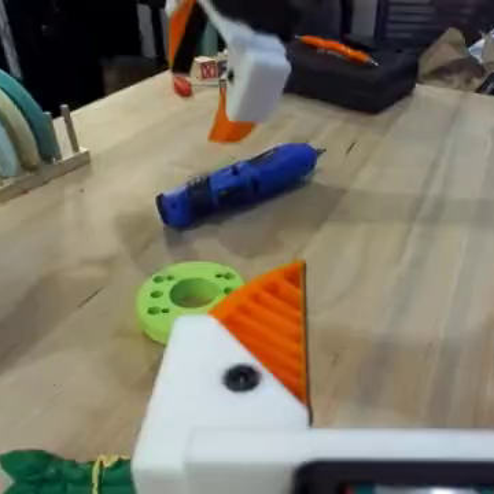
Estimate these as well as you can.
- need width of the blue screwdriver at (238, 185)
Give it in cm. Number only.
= 4.7
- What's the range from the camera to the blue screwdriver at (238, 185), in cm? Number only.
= 52.5
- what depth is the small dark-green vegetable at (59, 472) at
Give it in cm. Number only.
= 27.6
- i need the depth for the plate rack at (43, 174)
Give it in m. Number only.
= 0.572
